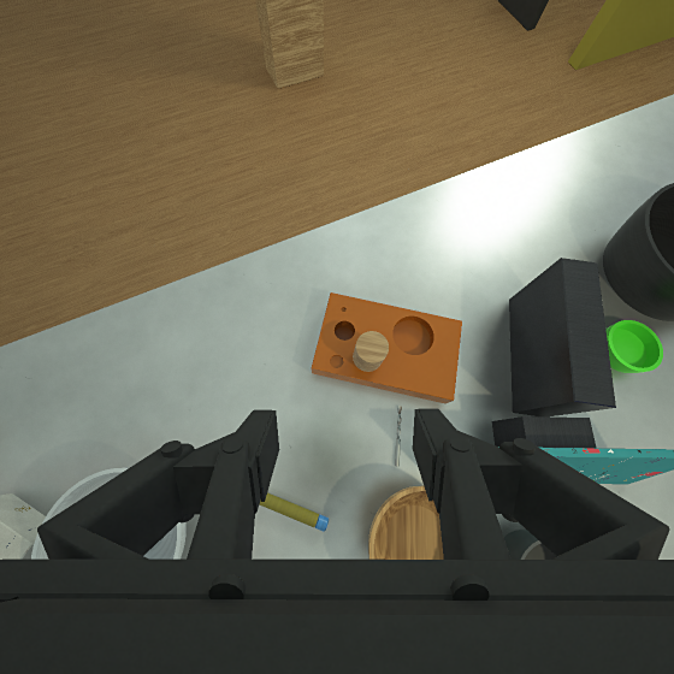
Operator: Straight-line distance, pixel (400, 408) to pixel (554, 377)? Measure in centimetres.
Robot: 13
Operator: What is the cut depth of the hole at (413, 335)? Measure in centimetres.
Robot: 1
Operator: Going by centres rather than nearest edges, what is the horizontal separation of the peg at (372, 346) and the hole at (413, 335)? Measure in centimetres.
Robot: 5
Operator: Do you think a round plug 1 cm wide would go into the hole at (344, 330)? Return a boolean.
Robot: True
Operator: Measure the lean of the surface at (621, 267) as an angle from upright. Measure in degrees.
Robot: 12
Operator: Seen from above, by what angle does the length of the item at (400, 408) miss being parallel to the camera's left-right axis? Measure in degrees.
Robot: 84
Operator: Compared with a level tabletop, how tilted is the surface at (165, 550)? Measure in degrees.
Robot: 45
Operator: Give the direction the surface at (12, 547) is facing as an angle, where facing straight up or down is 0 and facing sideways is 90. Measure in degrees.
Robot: 0
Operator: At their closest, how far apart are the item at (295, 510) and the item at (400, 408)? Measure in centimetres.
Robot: 7
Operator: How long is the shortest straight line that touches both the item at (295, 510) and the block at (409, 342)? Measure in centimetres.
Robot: 11
